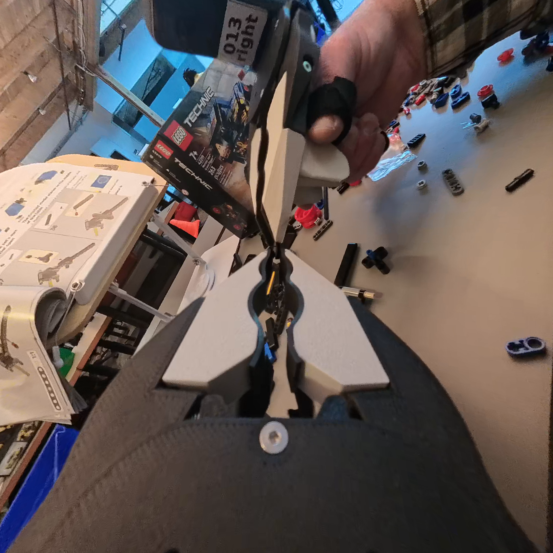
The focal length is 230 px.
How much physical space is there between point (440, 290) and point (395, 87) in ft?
0.541

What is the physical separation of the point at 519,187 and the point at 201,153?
33.4 cm

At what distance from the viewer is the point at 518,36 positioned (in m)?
0.217

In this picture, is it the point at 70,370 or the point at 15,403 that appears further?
the point at 70,370

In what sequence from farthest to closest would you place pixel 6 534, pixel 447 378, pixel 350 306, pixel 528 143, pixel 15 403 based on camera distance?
1. pixel 6 534
2. pixel 15 403
3. pixel 528 143
4. pixel 447 378
5. pixel 350 306

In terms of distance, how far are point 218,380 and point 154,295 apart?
1.512 m

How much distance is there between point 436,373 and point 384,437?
0.127 metres

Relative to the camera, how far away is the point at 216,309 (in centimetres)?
8.9

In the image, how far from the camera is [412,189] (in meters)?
0.224

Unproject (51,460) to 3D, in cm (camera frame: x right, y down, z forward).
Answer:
(-33.3, 27.2, 34.3)

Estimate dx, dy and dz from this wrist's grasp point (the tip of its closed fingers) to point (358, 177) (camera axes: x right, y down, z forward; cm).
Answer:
(7.4, -7.4, 5.7)

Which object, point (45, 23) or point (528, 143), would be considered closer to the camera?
point (528, 143)

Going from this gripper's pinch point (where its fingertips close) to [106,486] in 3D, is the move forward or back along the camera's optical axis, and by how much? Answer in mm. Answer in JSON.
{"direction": "back", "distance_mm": 109}

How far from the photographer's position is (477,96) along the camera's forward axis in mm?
221

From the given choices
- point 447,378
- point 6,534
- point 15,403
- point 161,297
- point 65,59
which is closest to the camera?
point 447,378

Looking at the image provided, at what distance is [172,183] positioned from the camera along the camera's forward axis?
0.350 meters

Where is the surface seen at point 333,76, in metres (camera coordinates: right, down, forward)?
(0.037, -0.129, 0.149)

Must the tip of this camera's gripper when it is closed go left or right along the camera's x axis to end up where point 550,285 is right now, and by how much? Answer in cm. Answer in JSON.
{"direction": "right", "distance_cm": 15.2}

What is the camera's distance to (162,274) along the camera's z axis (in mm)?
1407

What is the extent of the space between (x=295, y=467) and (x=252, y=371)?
1.14 inches

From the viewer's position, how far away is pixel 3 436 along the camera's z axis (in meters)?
1.249

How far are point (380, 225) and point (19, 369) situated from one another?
0.418 meters

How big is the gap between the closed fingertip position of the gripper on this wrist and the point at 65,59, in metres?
7.360

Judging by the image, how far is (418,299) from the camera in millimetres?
174

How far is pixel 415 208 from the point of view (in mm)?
212

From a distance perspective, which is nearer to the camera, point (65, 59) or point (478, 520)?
point (478, 520)

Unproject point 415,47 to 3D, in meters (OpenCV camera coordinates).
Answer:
(0.104, -0.172, 0.174)
